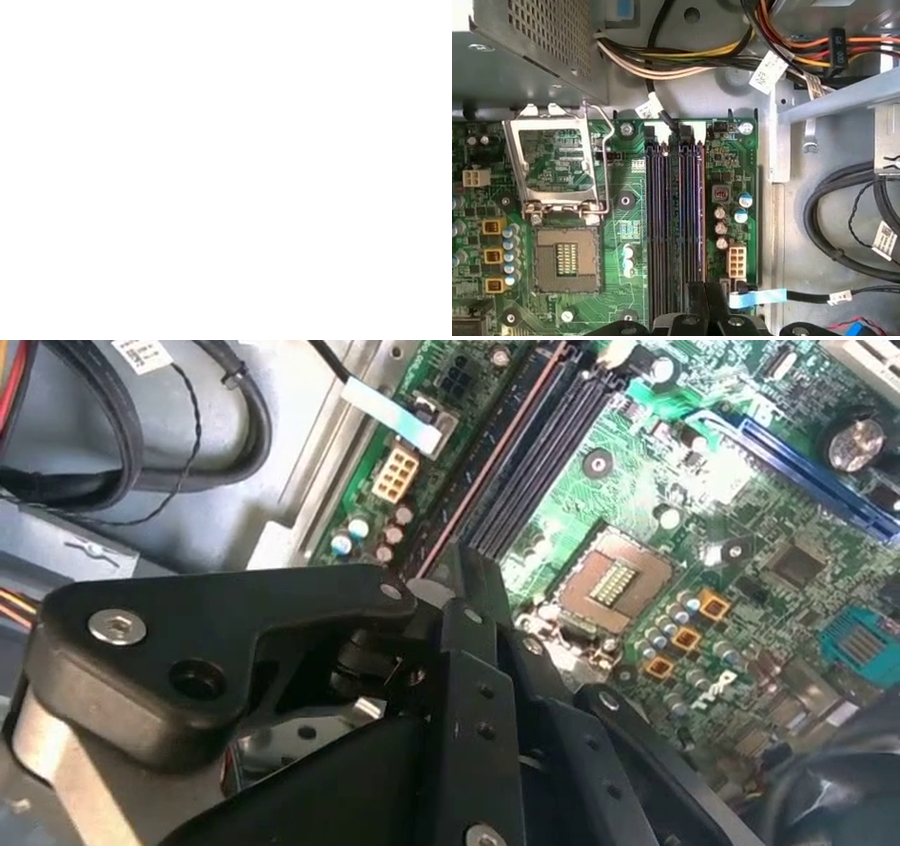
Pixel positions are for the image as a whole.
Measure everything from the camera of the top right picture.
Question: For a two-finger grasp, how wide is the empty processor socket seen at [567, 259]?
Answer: 4 cm

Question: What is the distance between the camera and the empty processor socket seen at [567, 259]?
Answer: 23 cm

